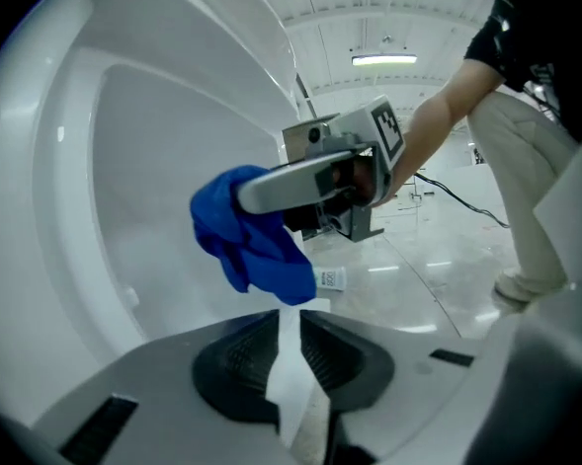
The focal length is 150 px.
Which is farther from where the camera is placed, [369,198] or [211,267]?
[211,267]

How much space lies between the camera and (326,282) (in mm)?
389

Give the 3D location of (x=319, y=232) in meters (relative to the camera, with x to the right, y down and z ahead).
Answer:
(0.216, -0.001, 1.110)

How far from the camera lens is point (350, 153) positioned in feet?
0.347

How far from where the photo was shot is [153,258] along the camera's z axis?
171 mm

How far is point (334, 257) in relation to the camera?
2.056 feet

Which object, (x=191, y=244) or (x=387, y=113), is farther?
(x=191, y=244)

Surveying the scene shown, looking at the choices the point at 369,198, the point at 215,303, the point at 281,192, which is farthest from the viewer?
the point at 215,303

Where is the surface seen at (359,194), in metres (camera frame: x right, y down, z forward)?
(0.070, -0.039, 0.144)

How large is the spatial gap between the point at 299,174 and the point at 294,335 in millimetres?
226

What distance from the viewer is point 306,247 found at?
829mm

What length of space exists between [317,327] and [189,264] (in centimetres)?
24.2

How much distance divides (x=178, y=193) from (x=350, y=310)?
42.3 centimetres

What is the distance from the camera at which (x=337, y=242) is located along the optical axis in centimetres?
82.9

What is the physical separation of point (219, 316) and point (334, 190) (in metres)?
0.286

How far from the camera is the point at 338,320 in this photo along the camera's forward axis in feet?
0.282

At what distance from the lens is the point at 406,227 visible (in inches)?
33.87

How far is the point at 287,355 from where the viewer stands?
17.7 centimetres

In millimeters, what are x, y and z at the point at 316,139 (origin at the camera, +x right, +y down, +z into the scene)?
(29, -105, 152)

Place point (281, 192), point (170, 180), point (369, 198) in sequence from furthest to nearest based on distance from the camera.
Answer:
1. point (170, 180)
2. point (369, 198)
3. point (281, 192)

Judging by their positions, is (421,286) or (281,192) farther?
(421,286)

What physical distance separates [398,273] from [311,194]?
18.26 inches

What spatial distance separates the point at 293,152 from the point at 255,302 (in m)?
0.818
